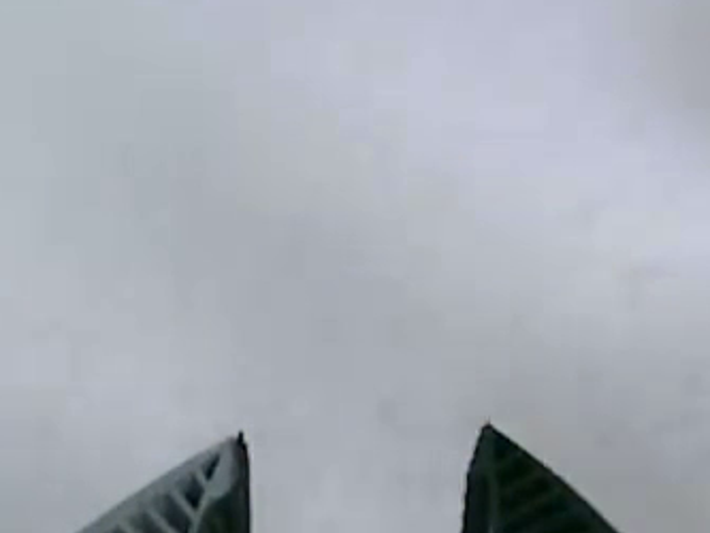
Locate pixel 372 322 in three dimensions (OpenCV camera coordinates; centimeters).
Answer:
(0.5, 1.5, 25.9)

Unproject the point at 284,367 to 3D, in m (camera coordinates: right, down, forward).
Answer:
(-0.018, 0.027, 0.251)

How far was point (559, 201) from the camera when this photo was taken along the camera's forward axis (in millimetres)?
281

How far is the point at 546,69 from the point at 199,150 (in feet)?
0.38

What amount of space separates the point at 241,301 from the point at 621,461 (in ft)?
0.35

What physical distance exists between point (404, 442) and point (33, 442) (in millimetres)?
95

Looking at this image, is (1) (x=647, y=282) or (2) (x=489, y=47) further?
(2) (x=489, y=47)

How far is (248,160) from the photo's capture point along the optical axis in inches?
11.83

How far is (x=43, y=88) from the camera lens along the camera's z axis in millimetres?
329

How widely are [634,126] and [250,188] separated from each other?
0.386 ft

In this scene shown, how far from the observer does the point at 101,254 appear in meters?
0.28

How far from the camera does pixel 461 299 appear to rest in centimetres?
26.2

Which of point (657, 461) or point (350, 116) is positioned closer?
point (657, 461)

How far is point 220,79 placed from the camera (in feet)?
1.07

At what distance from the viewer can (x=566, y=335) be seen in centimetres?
25.2

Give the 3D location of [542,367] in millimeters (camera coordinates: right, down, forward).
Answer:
(47, 26, 247)

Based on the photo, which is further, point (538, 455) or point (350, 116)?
point (350, 116)

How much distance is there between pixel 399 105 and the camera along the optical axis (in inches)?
12.23

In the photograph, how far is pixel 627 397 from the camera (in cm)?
24.0

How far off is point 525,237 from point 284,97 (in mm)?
96

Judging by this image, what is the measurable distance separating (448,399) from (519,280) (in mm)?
42
